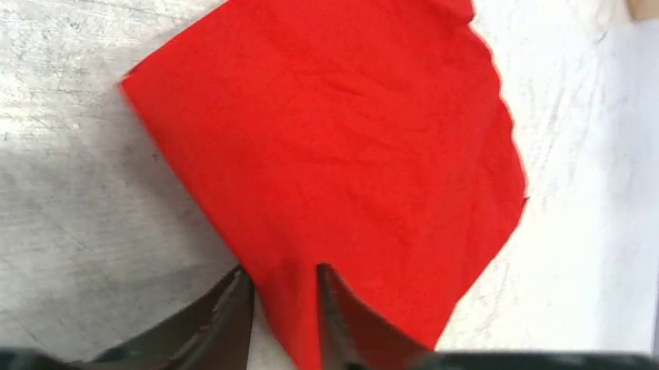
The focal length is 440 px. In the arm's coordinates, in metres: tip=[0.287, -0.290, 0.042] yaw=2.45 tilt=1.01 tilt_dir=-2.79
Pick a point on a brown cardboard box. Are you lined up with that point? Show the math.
Brown cardboard box: pixel (638, 1)
Spot straight below the gripper: (250, 261)
Error right in the picture ≈ 0.375 m
Error up in the picture ≈ 0.192 m
Picture right, in the arm's axes = (cos(yaw), sin(yaw)) = (cos(2.45), sin(2.45)) = (-0.770, 0.638)
Picture up, in the arm's axes = (-sin(yaw), cos(yaw)) = (-0.638, -0.770)
Move = error right · picture right + error up · picture up = 0.375 · (-0.770, 0.638) + 0.192 · (-0.638, -0.770) = (-0.411, 0.091) m
Target = tip + move = (0.287, -0.290) + (-0.411, 0.091) = (-0.124, -0.199) m
Length of the move = √((-0.411)² + 0.091²) = 0.421 m
Lined up (within 0.02 m)? 0.421 ≥ 0.02, so no
